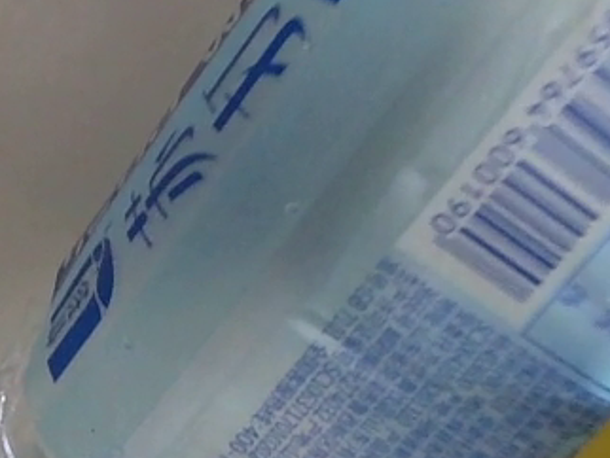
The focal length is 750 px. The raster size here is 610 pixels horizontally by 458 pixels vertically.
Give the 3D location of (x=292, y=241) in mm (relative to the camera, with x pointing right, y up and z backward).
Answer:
(-1, -1, -69)

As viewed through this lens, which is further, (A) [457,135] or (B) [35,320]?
(B) [35,320]

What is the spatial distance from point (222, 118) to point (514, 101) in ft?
0.09

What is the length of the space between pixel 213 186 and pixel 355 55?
1.8 cm

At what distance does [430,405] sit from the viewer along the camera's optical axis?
7.4 cm

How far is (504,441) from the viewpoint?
7.8 centimetres

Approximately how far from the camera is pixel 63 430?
77mm

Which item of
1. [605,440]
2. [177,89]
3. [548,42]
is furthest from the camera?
[177,89]

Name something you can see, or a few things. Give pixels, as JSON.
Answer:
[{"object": "clear blue-labelled bottle", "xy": [345, 192]}]

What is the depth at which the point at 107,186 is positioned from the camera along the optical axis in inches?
4.61

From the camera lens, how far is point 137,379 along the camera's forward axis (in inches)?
2.90

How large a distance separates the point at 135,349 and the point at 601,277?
4.4 centimetres

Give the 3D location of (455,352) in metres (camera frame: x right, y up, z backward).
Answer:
(0.014, -0.011, -0.072)

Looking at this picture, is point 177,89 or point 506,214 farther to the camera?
point 177,89

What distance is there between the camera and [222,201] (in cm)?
7.1

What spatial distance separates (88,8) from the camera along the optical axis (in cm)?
10.7

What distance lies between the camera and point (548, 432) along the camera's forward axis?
79 millimetres
